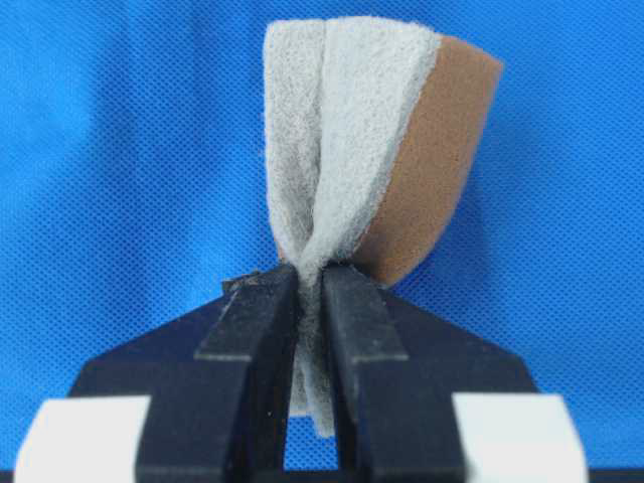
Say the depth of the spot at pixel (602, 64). 17.8 cm.
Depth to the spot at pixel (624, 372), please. 16.8 cm.
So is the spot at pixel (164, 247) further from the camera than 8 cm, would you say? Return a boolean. True
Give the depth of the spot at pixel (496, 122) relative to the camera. 17.8 cm.
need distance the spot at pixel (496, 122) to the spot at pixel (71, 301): 12.4 cm.
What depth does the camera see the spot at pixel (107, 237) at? 17.6 cm.
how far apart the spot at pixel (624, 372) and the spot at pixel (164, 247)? 12.5 cm.
